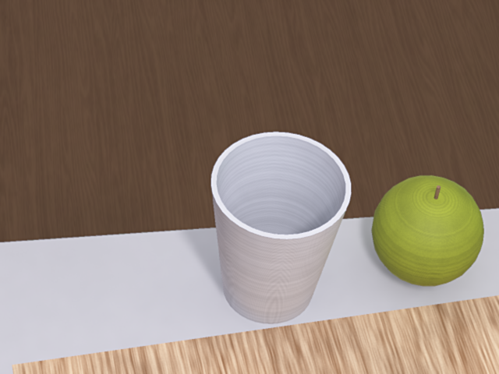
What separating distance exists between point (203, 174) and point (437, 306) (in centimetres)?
118.2

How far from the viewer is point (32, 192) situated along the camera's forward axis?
2067 mm

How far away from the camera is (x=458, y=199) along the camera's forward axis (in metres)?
0.923

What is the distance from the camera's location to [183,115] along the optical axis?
2.180 meters

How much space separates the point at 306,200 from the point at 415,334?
0.108 metres

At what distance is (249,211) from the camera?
0.932 m

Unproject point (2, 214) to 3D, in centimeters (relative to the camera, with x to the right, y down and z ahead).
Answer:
(-33.4, 3.7, 203.8)

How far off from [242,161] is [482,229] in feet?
0.515

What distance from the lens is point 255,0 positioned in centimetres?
234.9

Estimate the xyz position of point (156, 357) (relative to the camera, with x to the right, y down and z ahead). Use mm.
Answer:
(-56, 102, 907)

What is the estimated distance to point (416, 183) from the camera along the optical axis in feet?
3.053

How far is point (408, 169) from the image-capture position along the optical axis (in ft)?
7.027

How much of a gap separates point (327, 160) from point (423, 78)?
1.396 metres

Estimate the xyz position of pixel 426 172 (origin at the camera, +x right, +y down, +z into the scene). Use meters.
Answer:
(0.251, -0.020, 2.140)

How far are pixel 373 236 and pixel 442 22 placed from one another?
57.25 inches

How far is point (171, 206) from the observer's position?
2067 mm

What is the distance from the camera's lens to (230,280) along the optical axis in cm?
90.9

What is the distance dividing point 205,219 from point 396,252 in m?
1.147
